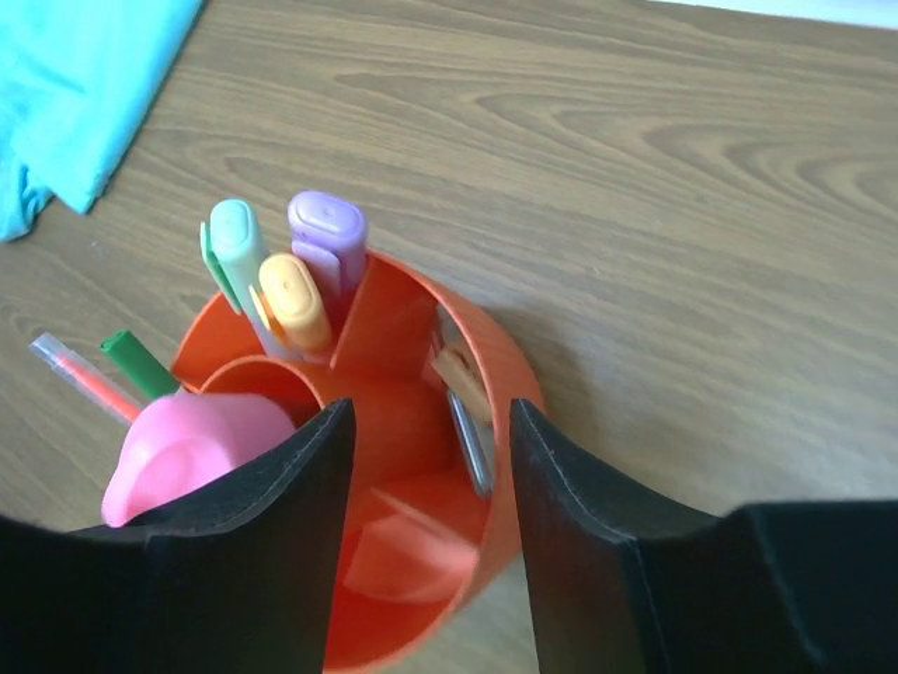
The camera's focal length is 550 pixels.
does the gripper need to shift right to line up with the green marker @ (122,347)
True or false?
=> False
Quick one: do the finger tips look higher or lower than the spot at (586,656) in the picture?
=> The finger tips are higher in the picture.
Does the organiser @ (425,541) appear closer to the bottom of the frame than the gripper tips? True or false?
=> True.
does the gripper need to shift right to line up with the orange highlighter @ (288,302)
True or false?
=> False
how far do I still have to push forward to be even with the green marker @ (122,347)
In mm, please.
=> The forward offset of the green marker @ (122,347) from the gripper's fingertips along the approach axis is 47 millimeters.
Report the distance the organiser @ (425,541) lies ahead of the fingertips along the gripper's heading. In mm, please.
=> Looking down the gripper's axis, the fingertips are behind the organiser @ (425,541) by 13 millimeters.
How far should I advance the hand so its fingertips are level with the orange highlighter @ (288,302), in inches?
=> Ignoring sideways offset, the orange highlighter @ (288,302) is ahead of the fingertips along the gripper's axis by 1.1 inches.
